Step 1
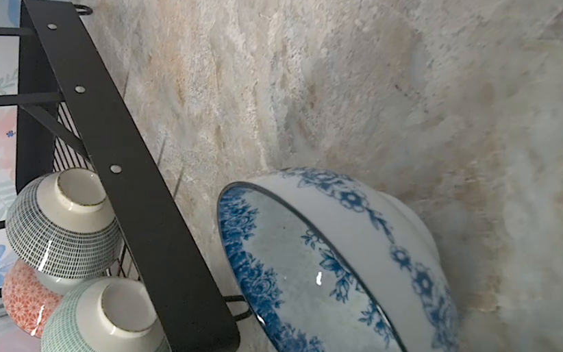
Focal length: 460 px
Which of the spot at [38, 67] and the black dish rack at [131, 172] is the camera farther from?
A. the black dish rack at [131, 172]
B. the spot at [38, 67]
B.
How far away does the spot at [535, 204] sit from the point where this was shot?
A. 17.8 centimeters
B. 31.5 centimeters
A.
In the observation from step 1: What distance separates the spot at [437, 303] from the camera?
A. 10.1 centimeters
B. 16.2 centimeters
B.
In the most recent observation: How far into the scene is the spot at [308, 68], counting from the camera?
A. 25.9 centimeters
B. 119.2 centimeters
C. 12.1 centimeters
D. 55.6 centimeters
A.
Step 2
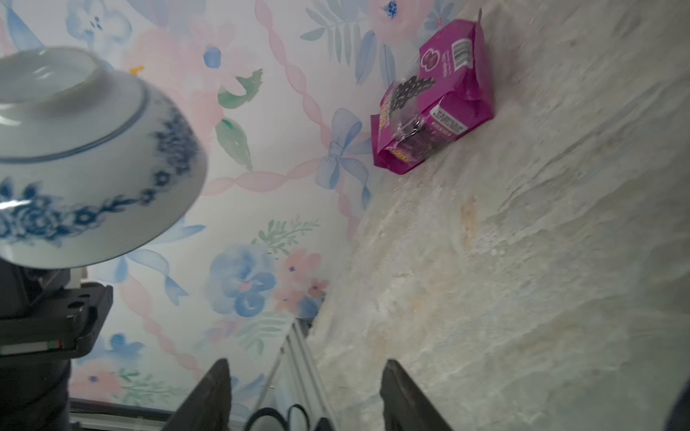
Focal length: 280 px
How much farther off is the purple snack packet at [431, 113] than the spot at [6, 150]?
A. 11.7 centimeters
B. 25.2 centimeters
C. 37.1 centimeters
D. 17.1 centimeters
B.
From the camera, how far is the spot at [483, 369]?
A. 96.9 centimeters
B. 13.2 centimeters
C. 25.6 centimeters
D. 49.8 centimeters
C.
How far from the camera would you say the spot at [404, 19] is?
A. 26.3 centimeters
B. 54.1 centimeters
B.
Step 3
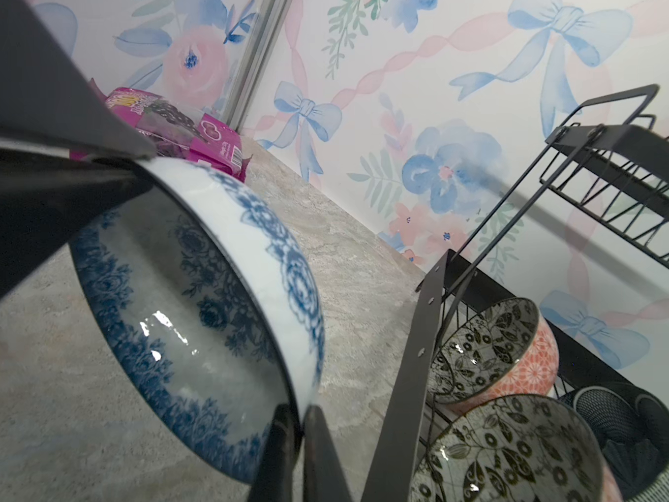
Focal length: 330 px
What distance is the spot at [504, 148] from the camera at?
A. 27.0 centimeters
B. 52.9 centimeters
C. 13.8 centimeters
B.
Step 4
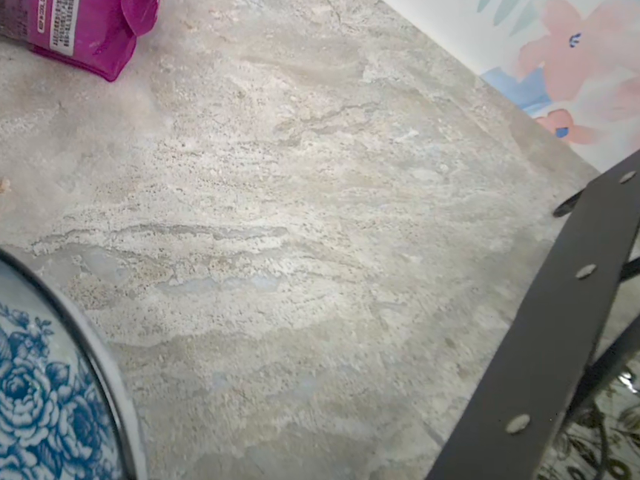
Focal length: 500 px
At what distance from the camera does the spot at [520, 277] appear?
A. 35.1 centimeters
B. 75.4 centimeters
A.
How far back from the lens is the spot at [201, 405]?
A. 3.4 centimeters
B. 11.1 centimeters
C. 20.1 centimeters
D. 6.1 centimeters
C.
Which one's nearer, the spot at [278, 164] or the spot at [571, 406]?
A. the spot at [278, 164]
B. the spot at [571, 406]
B.
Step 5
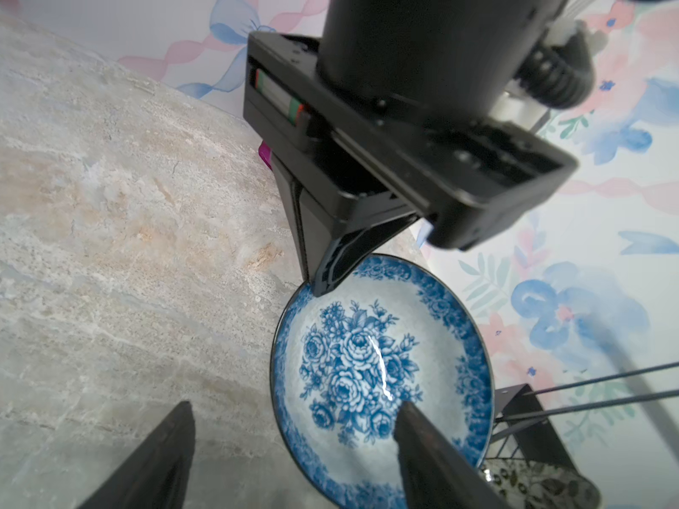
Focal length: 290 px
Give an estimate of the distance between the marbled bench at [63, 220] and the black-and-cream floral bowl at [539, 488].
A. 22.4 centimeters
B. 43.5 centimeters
B.
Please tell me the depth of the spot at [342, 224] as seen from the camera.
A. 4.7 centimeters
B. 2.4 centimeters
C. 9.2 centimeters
C.
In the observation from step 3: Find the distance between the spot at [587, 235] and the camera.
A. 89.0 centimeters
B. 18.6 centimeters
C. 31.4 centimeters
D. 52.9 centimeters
D.
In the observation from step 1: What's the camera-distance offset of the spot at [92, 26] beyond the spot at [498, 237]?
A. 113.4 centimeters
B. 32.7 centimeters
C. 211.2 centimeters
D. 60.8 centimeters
B.
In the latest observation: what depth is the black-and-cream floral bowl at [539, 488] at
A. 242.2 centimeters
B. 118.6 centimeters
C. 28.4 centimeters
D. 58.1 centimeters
C.
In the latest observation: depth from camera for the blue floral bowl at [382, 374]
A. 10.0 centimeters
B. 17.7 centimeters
B.
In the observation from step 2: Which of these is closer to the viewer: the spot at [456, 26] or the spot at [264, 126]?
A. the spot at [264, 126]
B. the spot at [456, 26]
B.
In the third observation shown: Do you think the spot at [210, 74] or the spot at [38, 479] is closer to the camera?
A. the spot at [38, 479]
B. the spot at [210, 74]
A.
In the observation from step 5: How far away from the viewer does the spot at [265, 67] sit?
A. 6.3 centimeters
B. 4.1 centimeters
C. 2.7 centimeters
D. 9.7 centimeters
D.
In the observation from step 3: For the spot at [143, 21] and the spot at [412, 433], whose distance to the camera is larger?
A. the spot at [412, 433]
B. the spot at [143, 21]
B.
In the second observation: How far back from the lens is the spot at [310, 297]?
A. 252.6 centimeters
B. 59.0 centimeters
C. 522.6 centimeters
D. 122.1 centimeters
B.
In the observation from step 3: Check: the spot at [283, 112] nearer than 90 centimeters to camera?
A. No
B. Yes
B.
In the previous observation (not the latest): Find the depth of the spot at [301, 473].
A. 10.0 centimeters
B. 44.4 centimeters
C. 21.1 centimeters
C.
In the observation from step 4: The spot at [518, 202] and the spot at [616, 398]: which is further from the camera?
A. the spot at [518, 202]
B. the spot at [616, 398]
A.
